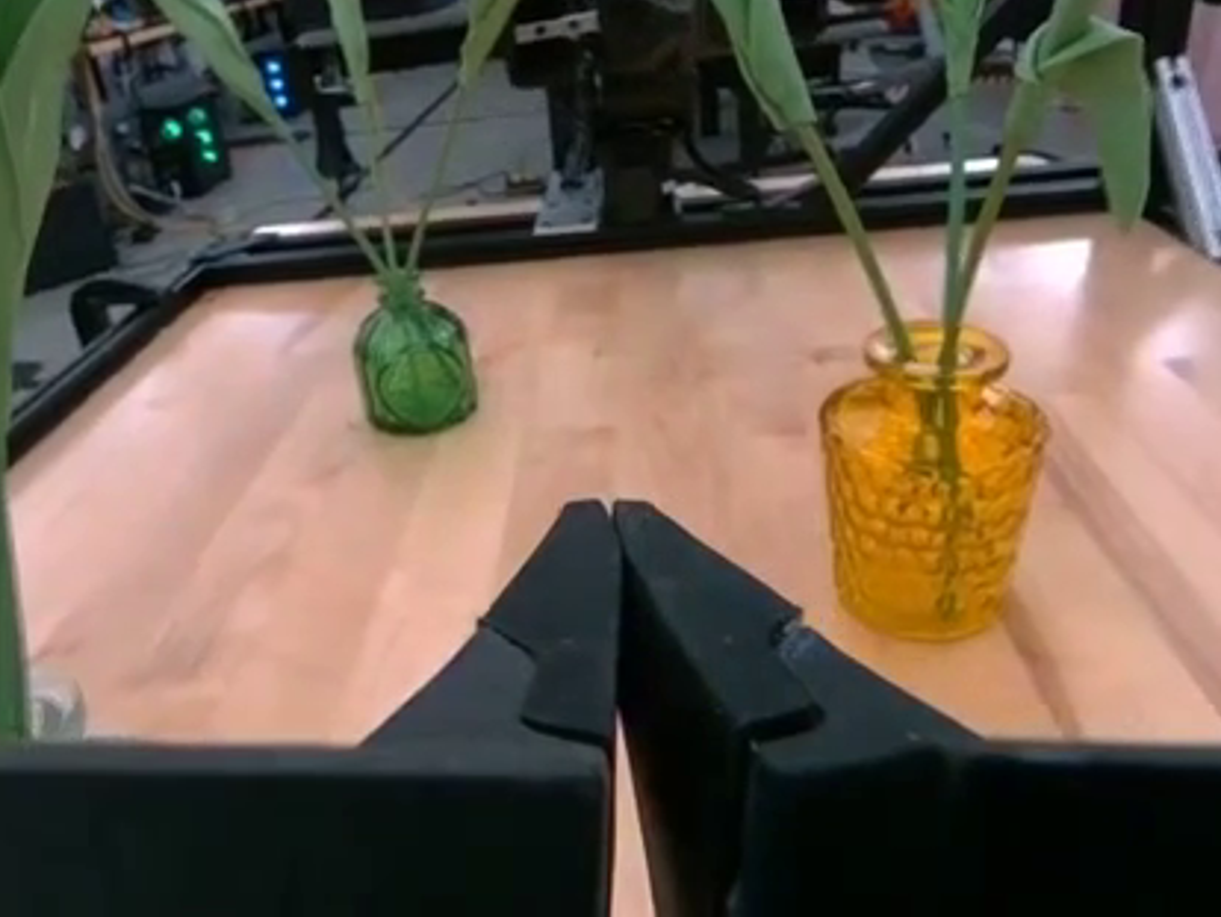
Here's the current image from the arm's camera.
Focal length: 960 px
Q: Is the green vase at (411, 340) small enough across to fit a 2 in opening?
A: no
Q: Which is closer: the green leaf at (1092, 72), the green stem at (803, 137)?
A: green leaf
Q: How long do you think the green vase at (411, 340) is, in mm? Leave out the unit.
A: 89
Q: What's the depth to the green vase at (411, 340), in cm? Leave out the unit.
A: 52.1
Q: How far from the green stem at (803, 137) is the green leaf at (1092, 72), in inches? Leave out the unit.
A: 3.1
